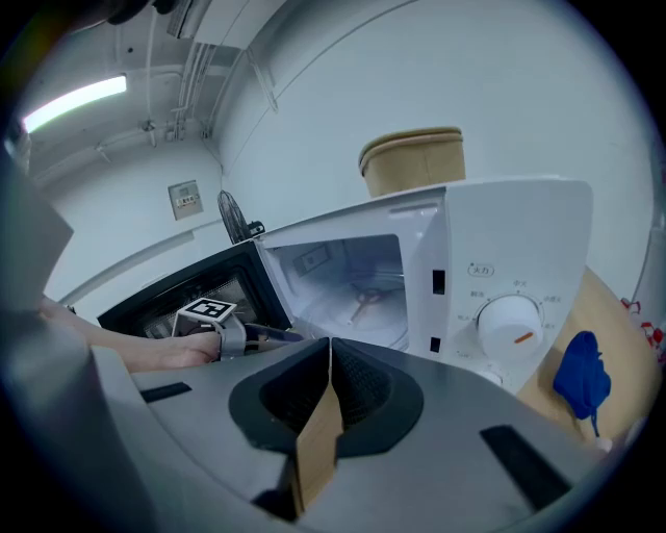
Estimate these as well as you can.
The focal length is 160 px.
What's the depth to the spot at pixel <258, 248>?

328mm

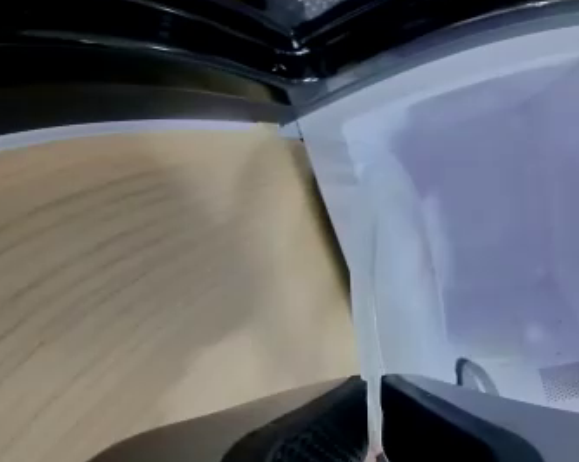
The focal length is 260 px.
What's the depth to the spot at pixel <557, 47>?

74mm

